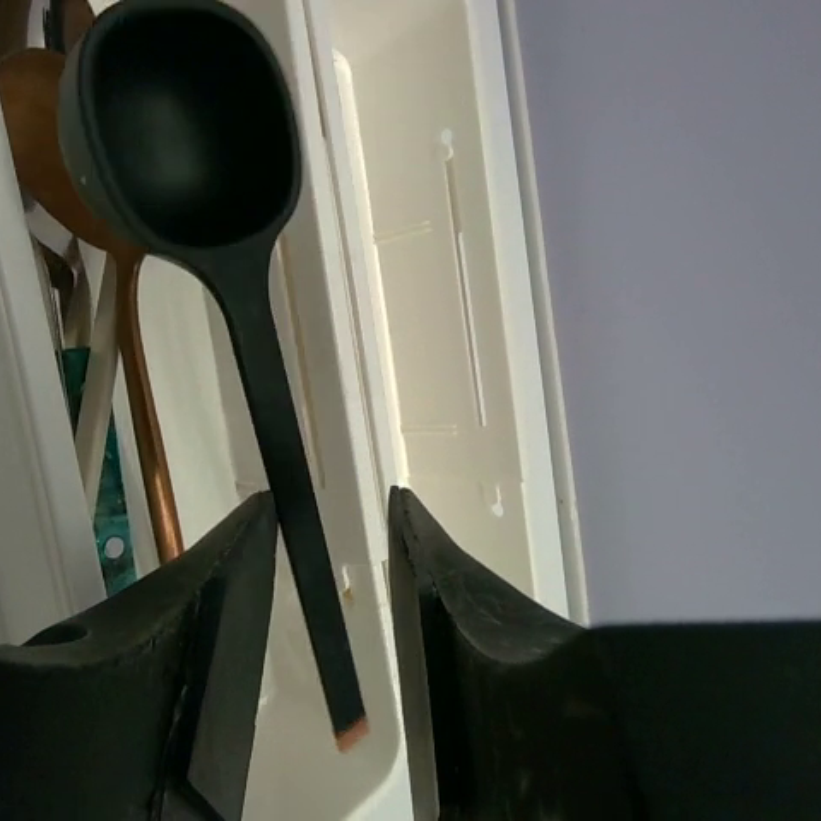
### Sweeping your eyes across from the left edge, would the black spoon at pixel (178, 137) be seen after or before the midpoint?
before

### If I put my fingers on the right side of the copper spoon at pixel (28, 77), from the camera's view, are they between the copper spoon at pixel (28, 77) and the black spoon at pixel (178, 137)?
yes

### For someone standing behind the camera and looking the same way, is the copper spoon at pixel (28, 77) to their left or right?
left

